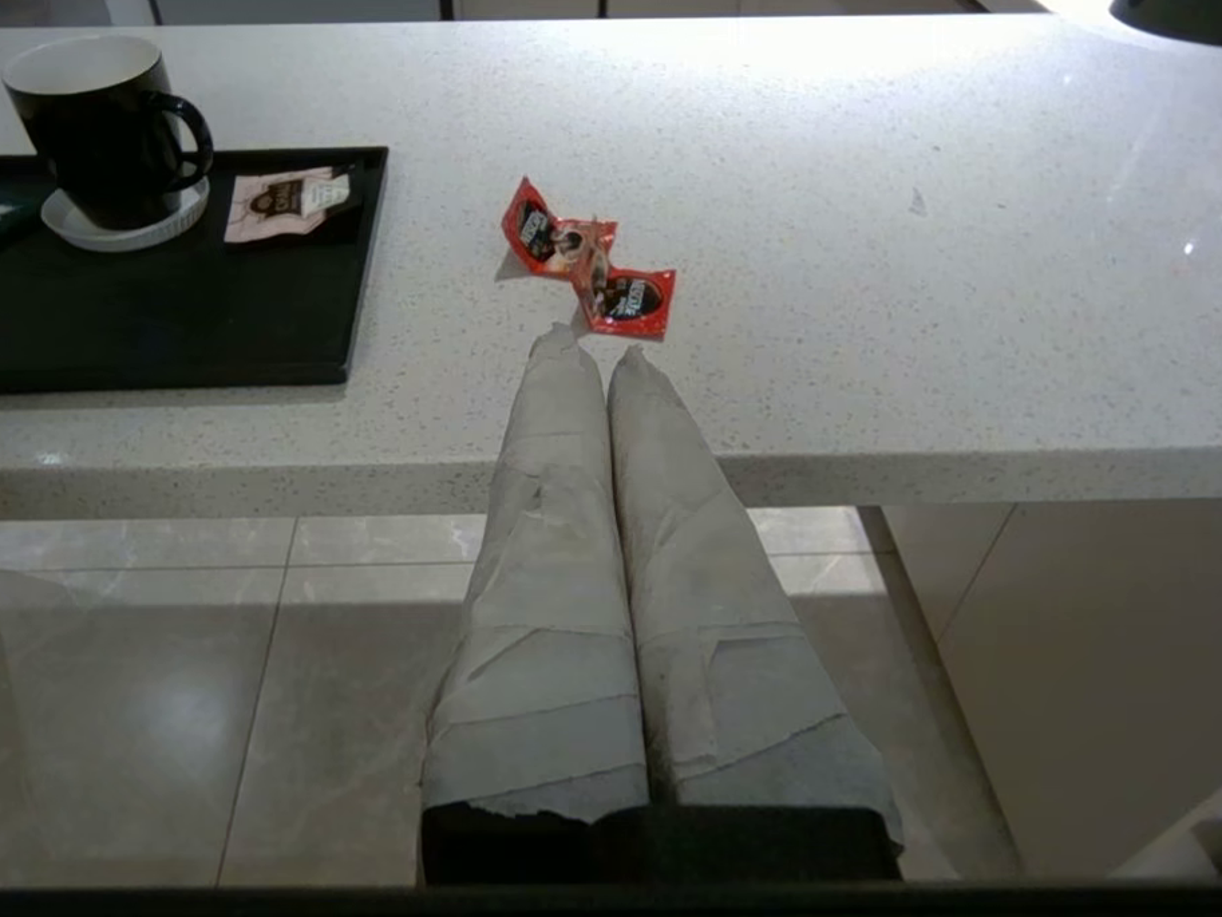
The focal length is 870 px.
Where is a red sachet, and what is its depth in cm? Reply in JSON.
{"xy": [624, 296], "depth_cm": 49.1}
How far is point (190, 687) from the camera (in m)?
1.350
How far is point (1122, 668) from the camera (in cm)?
88.9
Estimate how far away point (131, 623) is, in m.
1.423
